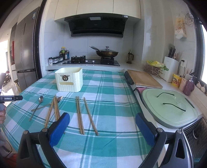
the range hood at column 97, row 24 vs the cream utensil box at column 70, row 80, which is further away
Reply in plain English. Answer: The range hood lies farther out.
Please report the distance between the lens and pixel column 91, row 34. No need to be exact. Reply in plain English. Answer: It's 1074 mm away.
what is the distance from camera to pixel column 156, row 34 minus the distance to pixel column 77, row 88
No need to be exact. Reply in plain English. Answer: That's about 179 mm.
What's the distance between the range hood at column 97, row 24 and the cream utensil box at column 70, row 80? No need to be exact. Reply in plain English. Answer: I get 1064 mm.
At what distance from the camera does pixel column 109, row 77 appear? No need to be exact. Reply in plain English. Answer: Around 726 mm.
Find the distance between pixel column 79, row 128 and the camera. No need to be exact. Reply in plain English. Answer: Pixel column 79, row 128 sits about 258 mm away.
